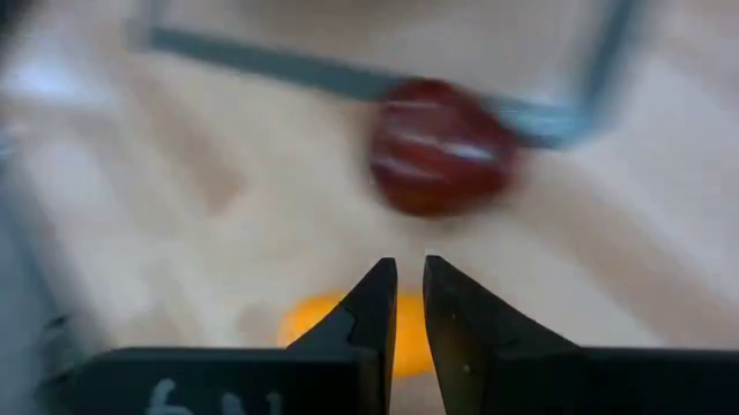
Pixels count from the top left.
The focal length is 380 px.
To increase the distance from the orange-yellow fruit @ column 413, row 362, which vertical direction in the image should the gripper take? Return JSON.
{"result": "up"}
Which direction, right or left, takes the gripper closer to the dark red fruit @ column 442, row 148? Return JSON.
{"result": "right"}
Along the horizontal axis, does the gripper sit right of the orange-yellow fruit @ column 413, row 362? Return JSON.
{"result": false}
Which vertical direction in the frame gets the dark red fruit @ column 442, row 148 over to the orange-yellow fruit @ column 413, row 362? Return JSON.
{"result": "down"}
